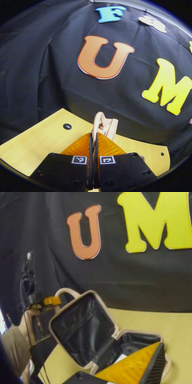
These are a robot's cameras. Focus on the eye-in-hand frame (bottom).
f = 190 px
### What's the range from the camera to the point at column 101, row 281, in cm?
Depth: 105.3 cm.

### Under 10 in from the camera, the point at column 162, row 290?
no

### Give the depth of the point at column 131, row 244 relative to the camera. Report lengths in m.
0.808 m.

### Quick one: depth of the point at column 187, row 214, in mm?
Around 592 mm.

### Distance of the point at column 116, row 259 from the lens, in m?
About 0.912 m.

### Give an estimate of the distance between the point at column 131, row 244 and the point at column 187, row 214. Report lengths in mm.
Best guess: 289 mm.

